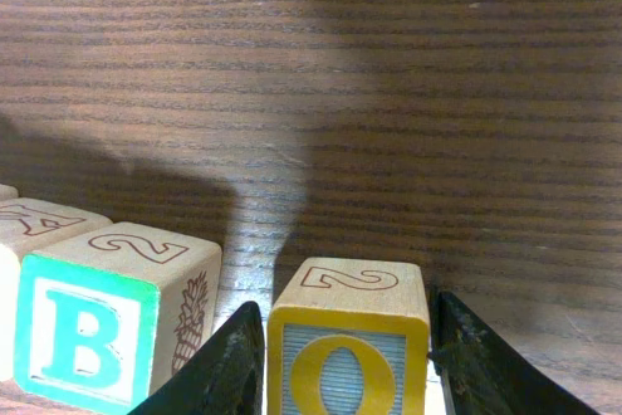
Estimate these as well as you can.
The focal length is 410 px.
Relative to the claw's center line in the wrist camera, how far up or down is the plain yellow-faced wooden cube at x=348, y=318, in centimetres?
1.8cm up.
